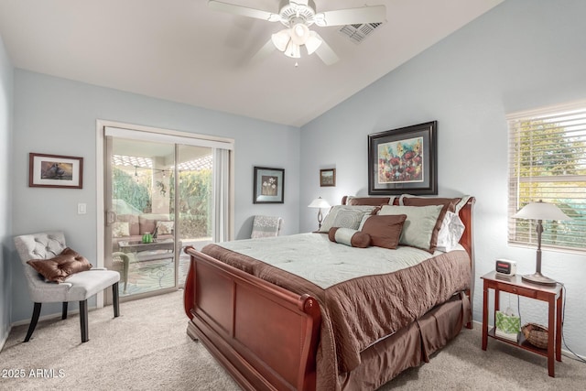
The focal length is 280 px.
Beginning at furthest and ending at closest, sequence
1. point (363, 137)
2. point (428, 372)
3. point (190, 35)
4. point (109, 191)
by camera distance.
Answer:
point (363, 137)
point (109, 191)
point (190, 35)
point (428, 372)

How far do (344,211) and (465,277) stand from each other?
1370 millimetres

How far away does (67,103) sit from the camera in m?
3.09

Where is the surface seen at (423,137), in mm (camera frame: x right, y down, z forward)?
(1543, -682, 3350)

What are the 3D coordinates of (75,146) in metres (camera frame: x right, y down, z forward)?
(-2.41, -0.54, 3.13)

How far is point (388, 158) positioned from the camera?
12.2ft

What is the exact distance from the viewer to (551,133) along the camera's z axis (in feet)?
8.18

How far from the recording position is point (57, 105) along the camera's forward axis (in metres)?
3.03

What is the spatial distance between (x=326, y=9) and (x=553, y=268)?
3037 mm

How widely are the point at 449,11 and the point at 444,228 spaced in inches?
83.9

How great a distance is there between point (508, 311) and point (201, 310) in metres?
2.74

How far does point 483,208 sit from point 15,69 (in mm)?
4903

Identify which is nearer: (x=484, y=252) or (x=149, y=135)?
(x=484, y=252)

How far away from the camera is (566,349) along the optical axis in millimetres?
2375

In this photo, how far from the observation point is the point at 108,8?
2303 mm

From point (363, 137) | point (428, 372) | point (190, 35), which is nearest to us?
point (428, 372)

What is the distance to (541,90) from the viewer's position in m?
2.52

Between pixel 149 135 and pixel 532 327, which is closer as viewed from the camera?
pixel 532 327

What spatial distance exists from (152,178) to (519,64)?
4221mm

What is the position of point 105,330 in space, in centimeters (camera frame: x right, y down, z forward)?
(-180, 129, 272)

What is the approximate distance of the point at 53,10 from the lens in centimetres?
227

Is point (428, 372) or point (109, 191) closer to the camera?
point (428, 372)

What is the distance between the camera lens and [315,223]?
15.8ft
